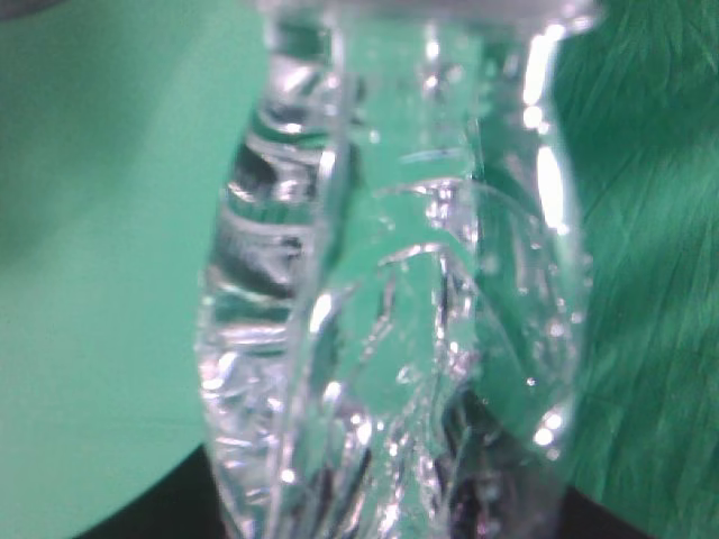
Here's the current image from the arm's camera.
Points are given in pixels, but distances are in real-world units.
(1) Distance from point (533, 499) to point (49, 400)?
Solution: It's about 16.0 cm.
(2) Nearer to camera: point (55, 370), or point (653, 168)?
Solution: Point (55, 370) is closer.
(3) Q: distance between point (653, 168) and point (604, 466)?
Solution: 21.1 cm or so.
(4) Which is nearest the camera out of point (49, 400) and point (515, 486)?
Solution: Should be point (515, 486).
